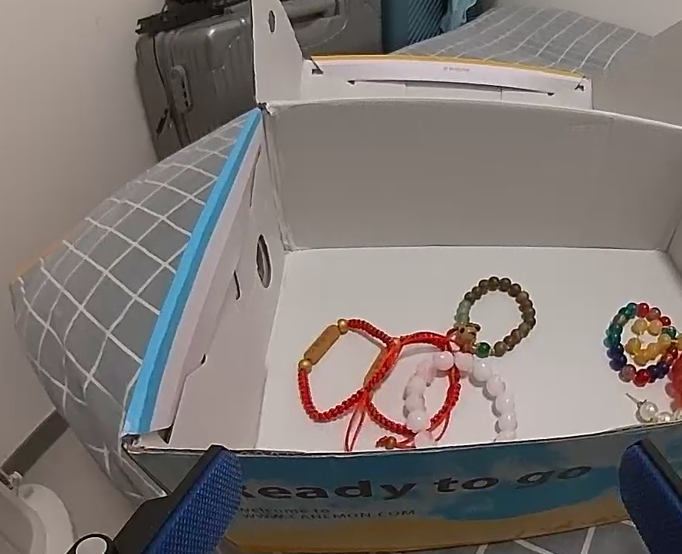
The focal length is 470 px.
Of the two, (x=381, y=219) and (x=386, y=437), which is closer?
(x=386, y=437)

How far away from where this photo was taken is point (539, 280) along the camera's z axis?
1.053ft

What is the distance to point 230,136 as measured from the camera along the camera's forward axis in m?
0.532

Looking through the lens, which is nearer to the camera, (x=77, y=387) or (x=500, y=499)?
(x=500, y=499)

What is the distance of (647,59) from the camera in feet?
1.164

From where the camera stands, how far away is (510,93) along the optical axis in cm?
49.3

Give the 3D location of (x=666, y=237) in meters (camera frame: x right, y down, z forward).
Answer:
(0.274, -0.040, 0.332)

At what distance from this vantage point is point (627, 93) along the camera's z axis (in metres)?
0.402

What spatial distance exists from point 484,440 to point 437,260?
0.490ft

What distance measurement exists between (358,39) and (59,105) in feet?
1.919

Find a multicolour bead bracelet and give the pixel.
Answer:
(621, 347)

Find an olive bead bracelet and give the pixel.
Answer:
(521, 309)

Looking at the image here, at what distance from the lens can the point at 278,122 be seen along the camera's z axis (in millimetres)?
296

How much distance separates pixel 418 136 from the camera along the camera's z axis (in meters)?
0.298

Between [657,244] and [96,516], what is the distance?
987mm

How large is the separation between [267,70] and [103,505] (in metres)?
0.839

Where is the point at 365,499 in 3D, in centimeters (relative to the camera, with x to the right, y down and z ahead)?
(0.6, 7.3, 14.4)

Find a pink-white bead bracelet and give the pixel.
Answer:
(494, 391)

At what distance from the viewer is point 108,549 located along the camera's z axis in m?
0.067

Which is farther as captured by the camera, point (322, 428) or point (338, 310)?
point (338, 310)

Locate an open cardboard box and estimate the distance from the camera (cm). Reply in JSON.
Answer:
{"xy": [432, 187], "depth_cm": 32.3}
